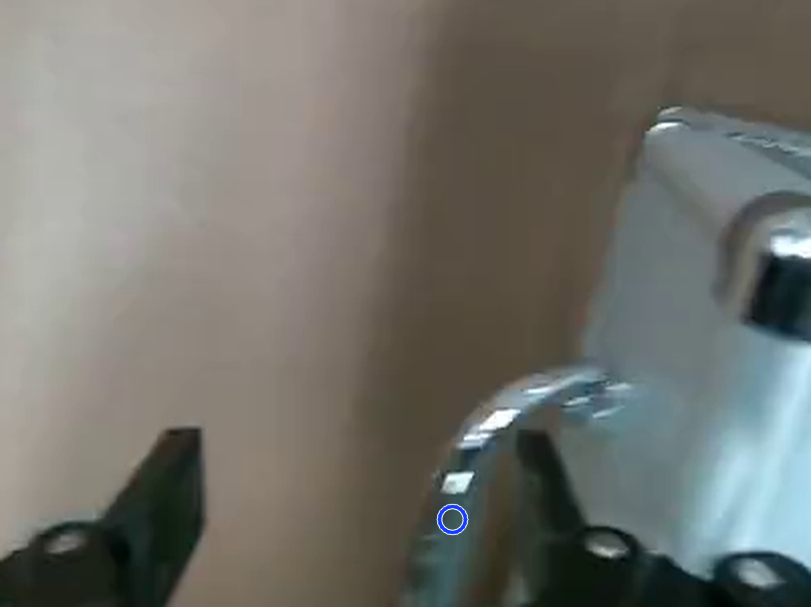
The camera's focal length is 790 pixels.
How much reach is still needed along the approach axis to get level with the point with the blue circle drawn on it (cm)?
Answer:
The fingertips would draw even with the point with the blue circle drawn on it after a forward move of 5.8 centimetres.
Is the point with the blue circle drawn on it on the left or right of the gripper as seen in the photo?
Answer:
For alignment with the point with the blue circle drawn on it, the direction of travel is right.
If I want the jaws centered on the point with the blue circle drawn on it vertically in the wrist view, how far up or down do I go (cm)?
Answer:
The gripper's vertical error to the point with the blue circle drawn on it, expressed in its own frame, is 4.4 centimetres down.
